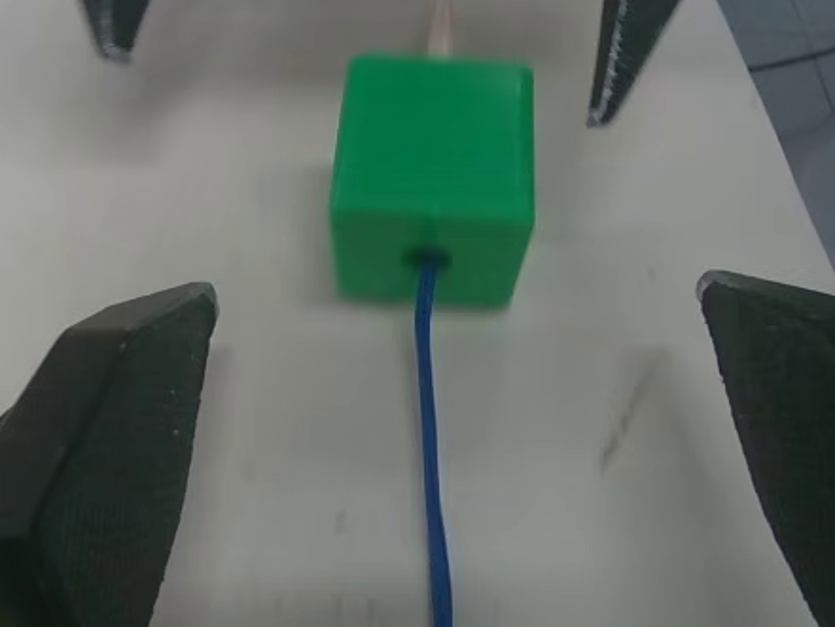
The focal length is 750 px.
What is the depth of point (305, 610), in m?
0.10
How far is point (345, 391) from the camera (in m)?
0.12
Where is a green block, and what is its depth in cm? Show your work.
Pixel: (436, 131)
Endpoints: (334, 174), (533, 185)
Span in the image = sqrt((533 - 334)^2 + (185 - 174)^2) = 199 px
Actual span ≈ 2.8 cm
Depth = focal length * actual span / span in the image = 750 * 2.8 / 199 = 10.6 cm
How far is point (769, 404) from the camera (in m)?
0.08
